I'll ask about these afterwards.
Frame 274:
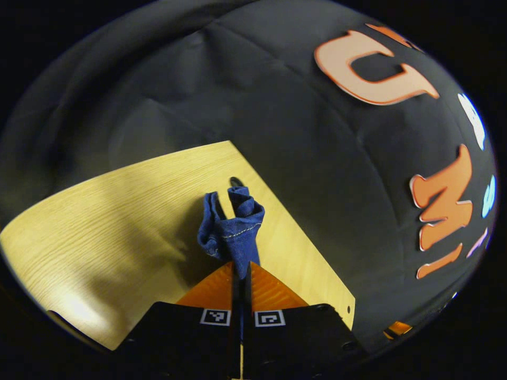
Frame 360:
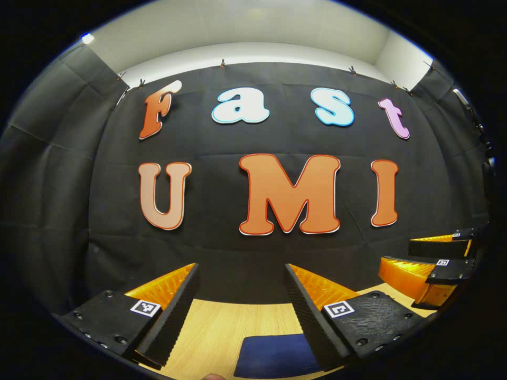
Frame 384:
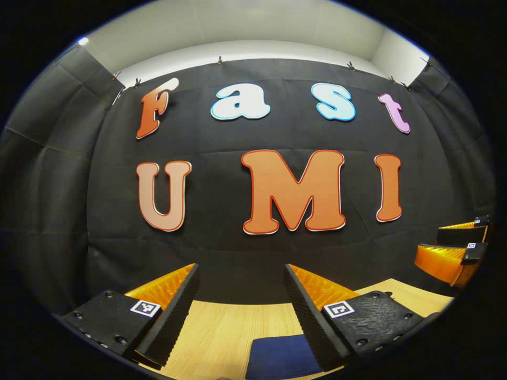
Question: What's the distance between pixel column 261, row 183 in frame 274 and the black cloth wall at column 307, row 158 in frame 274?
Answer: approximately 16.6 cm

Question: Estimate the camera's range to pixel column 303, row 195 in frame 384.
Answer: approximately 52.6 cm

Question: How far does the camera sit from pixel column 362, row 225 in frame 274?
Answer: approximately 47.1 cm

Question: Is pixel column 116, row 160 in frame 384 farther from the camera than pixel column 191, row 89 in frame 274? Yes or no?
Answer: yes

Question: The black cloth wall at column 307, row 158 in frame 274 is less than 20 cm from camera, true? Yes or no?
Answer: no

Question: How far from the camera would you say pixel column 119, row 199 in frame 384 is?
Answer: approximately 56.5 cm

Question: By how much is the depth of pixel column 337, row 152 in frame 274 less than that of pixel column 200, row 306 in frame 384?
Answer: 11.9 cm

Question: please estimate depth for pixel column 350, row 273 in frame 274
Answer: approximately 60.4 cm

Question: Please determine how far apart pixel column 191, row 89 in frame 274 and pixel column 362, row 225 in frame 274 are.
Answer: approximately 72.9 cm

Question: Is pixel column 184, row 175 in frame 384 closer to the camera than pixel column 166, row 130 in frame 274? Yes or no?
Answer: no

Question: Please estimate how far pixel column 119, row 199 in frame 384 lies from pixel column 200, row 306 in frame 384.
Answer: approximately 62.4 cm

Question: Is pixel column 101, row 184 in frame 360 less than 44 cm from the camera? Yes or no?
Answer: no

